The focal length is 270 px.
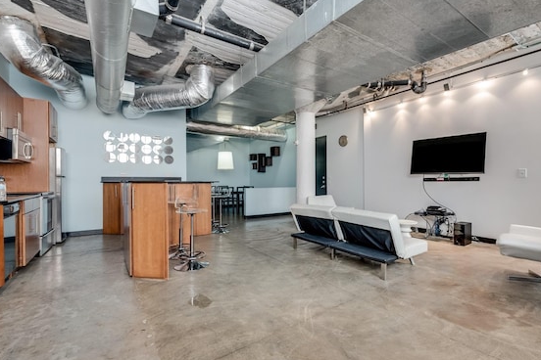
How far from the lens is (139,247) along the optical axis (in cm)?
335

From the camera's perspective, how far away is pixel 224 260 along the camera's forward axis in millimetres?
3999

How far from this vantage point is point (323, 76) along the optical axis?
163 inches

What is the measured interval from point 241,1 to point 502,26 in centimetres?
281

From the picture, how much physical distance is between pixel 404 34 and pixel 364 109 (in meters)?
4.27

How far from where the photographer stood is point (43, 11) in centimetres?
357

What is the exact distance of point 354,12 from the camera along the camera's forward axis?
2.50 m

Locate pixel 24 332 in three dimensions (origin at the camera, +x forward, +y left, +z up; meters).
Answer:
(2.20, 1.91, -1.19)

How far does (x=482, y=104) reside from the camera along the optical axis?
15.8ft

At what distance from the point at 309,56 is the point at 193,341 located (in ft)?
10.9

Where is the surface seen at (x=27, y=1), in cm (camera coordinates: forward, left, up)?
(337, 286, 212)

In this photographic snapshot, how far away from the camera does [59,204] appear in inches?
202

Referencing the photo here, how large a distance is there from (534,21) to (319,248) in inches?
152

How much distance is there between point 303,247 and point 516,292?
2834mm

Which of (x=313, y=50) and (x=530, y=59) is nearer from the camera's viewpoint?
(x=313, y=50)

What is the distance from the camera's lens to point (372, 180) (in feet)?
22.2

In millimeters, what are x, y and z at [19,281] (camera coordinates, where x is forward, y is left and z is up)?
(3295, 2907, -1180)

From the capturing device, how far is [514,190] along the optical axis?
174 inches

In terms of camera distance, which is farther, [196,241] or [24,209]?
[196,241]

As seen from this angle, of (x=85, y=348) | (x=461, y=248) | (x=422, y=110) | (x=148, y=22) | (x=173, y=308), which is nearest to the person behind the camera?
(x=85, y=348)

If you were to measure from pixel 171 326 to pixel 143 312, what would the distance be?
1.37 ft

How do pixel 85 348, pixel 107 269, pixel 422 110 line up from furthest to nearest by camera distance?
pixel 422 110 > pixel 107 269 > pixel 85 348

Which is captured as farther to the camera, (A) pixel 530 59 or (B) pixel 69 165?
(B) pixel 69 165
